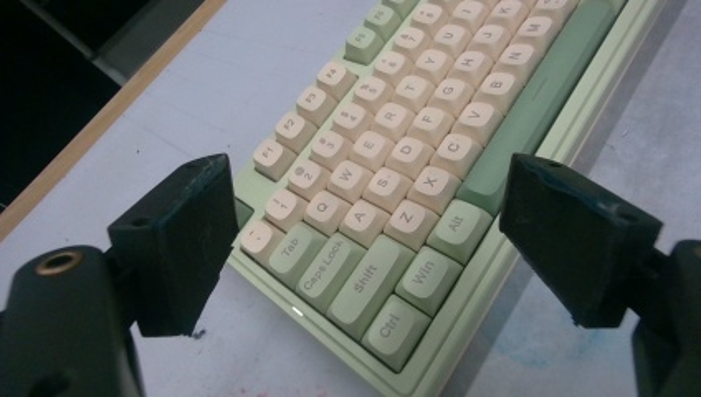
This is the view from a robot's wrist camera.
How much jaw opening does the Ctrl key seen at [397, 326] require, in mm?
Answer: Roughly 17 mm
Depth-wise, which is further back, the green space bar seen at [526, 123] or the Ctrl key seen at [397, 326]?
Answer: The green space bar
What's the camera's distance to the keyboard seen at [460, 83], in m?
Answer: Roughly 0.171 m
